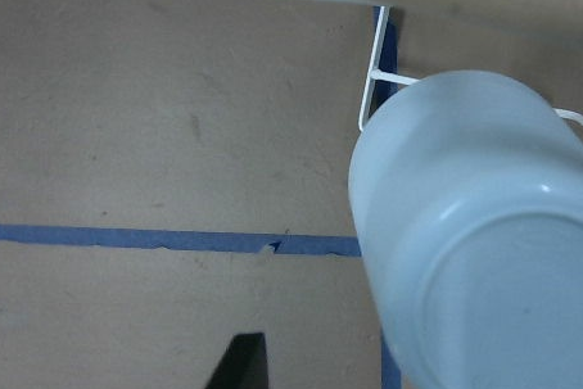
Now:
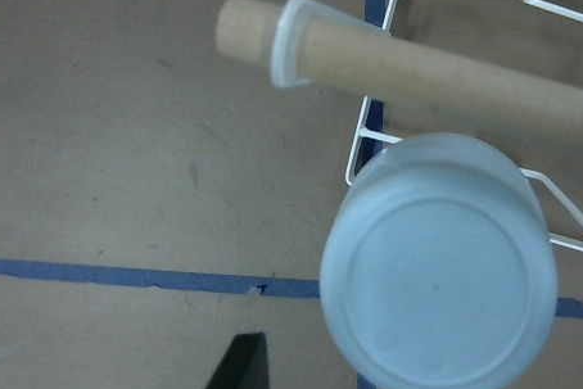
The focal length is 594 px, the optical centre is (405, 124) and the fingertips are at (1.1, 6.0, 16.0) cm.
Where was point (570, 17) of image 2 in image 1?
out of view
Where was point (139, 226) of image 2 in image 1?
[142, 185]
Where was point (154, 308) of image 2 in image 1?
[164, 270]
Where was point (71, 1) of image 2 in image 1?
out of view
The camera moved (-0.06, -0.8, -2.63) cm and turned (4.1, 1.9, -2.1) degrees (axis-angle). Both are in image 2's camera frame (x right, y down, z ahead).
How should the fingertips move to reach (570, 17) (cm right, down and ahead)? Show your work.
In image 1: out of view, so can't triangulate
Depth by eye ≈ 28.2 cm
Right of the camera = (x − centre x) × depth ÷ focal length = (570 − 405) × 28.2 ÷ 594 = 7.8 cm
Down from the camera = (y − centre y) × depth ÷ focal length = (17 − 124) × 28.2 ÷ 594 = -5.1 cm
From the fingertips = (right, down, depth) − fingertips = (7.8, -5.1, 28.2) − (1.1, 6.0, 16.0) = (6.7, -11.1, 12.2) cm
Between the fingers? no
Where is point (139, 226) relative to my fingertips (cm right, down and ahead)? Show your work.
In image 1: (142, 185)
Lens distortion: small
Corrected for the turn = (142, 185) rotated by (-4.1, -1.9, 2.1) degrees = (113, 219)
Disparity in x = 113 − 139 = -26 px
Pixels from centre = 113 − 405 = -292 px
Depth = (focal length × move right − pixels from centre × move ahead) ÷ disparity = (594 × (-0.06) − (-292) × (-2.63)) ÷ (-26) = (-35.64 − 767.96) ÷ (-26) = -803.6 ÷ (-26) = 30.9 cm
Right of the camera = (x − centre x) × depth ÷ focal length = (139 − 405) × 30.9 ÷ 594 = -13.8 cm
Down from the camera = (y − centre y) × depth ÷ focal length = (226 − 124) × 30.9 ÷ 594 = 5.3 cm
From the fingertips = (right, down, depth) − fingertips = (-13.8, 5.3, 30.9) − (1.1, 6.0, 16.0) = (-14.9, -0.7, 14.9) cm
Between the fingers? no
